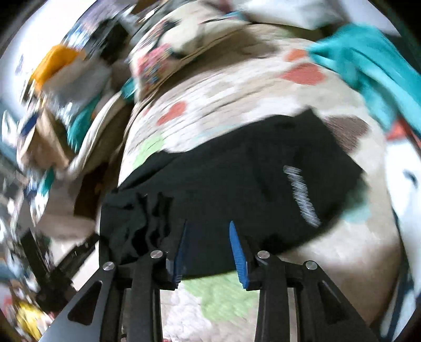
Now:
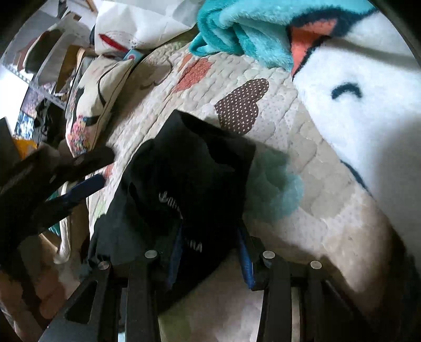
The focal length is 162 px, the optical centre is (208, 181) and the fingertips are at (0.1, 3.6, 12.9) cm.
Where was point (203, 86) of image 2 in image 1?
[316, 93]
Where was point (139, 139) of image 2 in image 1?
[231, 98]
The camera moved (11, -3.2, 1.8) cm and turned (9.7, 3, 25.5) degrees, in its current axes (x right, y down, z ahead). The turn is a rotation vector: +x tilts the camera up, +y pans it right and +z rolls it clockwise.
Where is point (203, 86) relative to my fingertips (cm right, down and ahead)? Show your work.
Match in image 1: (316, 93)
Lens distortion: too large to triangulate
Depth by eye ≈ 22.8 cm
Right of the camera ≈ -0.8 cm
Down from the camera ≈ -15.2 cm
From the fingertips = (right, down, depth) - fingertips = (-0.8, -15.2, 22.8) - (0.1, 3.6, 12.9) = (-0.9, -18.8, 9.9) cm
Between the fingers? no
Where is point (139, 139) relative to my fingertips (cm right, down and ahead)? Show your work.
Match in image 1: (231, 98)
Lens distortion: too large to triangulate
Depth by eye ≈ 30.8 cm
Right of the camera ≈ -14.5 cm
Down from the camera ≈ -8.7 cm
From the fingertips = (right, down, depth) - fingertips = (-14.5, -8.7, 30.8) - (0.1, 3.6, 12.9) = (-14.6, -12.3, 17.9) cm
Between the fingers? no
